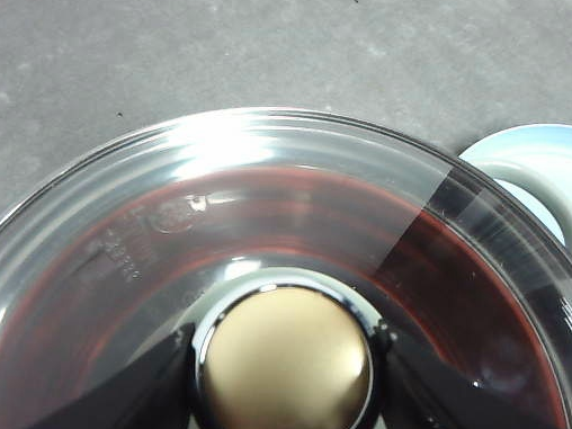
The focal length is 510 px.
Q1. Say the depth of the point at (343,383).
A1. 11 centimetres

Q2. What's the z-distance of the point at (291,368) from the camera?
A2. 11 centimetres

Q3. I'd like the distance from the camera to the point at (462,12).
A3. 45 centimetres

Q4. How far is the point at (291,368) away from the point at (462,12)?
A4. 42 centimetres

Q5. what is distance of the point at (571,240) to the camera
A5. 34 centimetres

Q6. What's nearer the camera in this picture, the point at (528,271) or the point at (542,56)?
A6. the point at (528,271)

